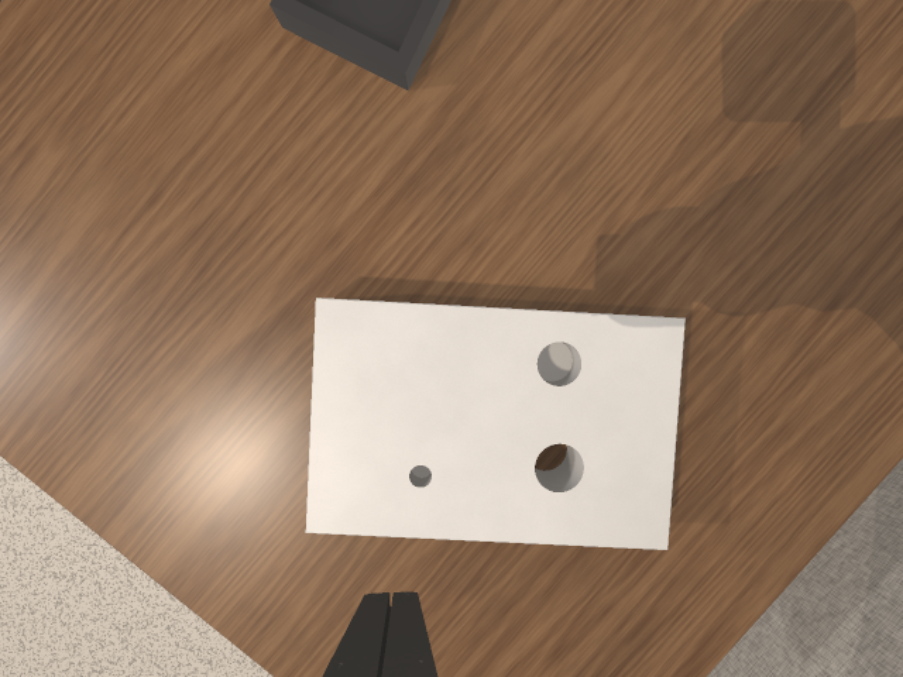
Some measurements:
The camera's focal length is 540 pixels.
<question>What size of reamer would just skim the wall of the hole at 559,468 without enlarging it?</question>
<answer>~24 mm.</answer>
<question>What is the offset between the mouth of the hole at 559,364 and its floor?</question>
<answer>~18 mm.</answer>
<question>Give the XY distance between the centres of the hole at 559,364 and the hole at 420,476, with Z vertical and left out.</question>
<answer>~88 mm.</answer>
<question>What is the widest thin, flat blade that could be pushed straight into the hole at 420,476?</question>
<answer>~11 mm.</answer>
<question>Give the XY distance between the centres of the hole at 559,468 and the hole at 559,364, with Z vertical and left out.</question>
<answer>~52 mm.</answer>
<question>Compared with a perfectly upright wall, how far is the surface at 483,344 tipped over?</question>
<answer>~90 degrees.</answer>
